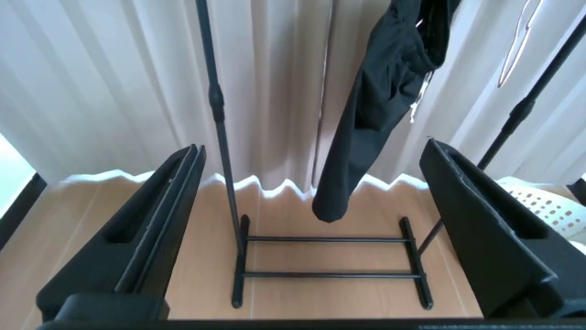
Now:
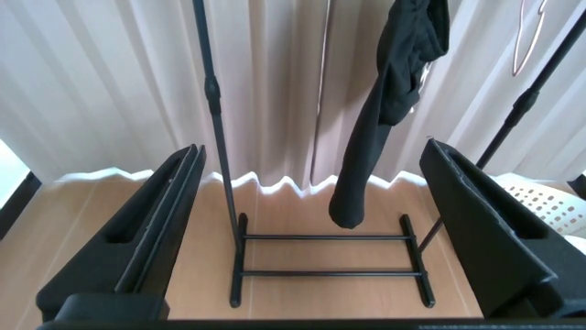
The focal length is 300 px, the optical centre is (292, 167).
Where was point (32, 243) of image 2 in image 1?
[38, 243]
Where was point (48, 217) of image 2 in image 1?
[54, 218]
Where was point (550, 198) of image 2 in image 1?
[548, 202]
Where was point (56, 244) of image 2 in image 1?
[61, 244]
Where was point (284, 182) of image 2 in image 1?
[285, 185]
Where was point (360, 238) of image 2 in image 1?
[360, 241]
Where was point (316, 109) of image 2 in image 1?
[318, 114]
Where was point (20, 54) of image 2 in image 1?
[28, 59]
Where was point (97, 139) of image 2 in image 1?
[102, 142]
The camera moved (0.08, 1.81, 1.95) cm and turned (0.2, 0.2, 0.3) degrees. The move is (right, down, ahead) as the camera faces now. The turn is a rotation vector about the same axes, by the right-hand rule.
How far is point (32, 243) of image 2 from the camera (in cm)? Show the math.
In image 1: (38, 243)
Lens distortion: small
Corrected for the turn = (38, 243) rotated by (-0.2, -0.2, -0.3) degrees = (36, 246)
Shift in x = 36 - 32 = 4 px, too small to triangulate
Estimated depth ≈ 136.2 cm
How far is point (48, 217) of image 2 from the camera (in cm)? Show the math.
In image 1: (54, 218)
Lens distortion: small
Corrected for the turn = (54, 218) rotated by (-0.2, -0.2, -0.3) degrees = (52, 220)
Shift in x = 52 - 48 = 4 px, too small to triangulate
Estimated depth ≈ 145.7 cm
